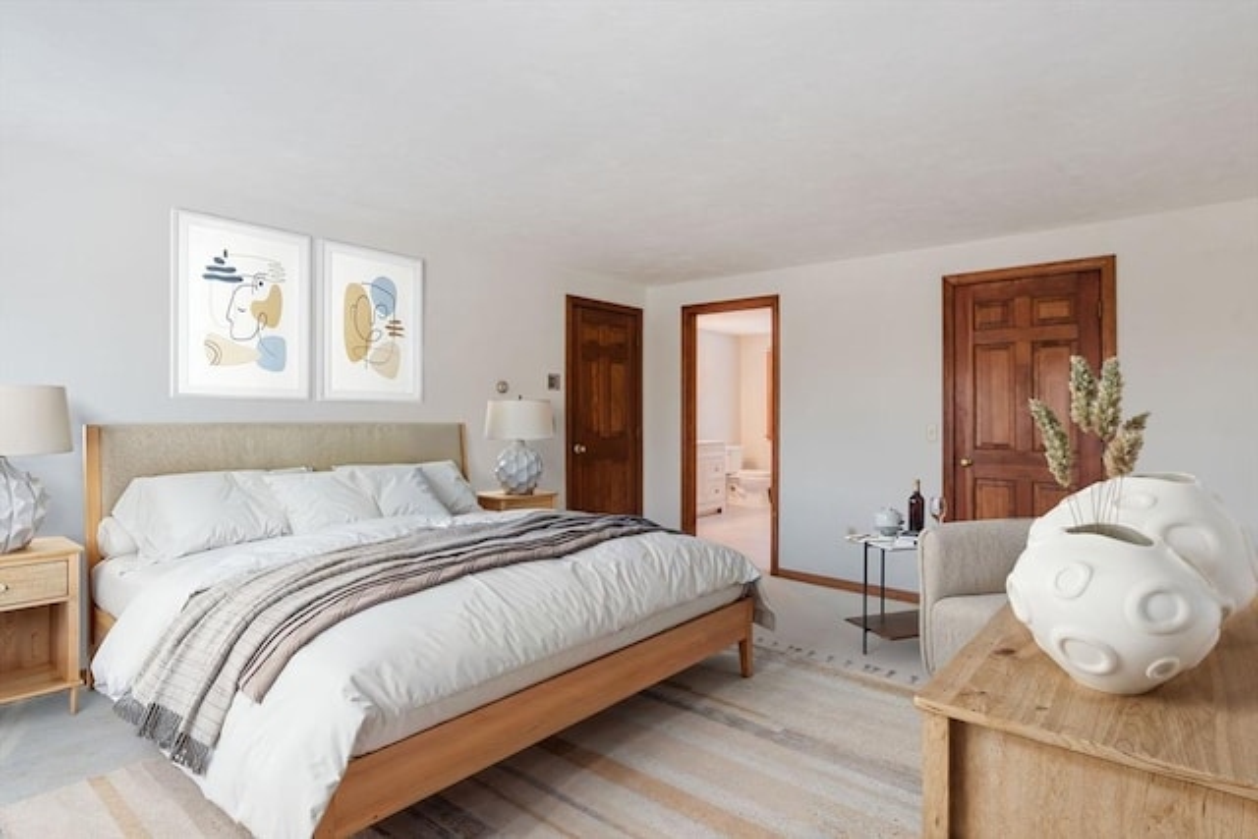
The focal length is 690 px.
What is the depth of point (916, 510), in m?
3.758
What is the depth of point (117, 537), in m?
3.037
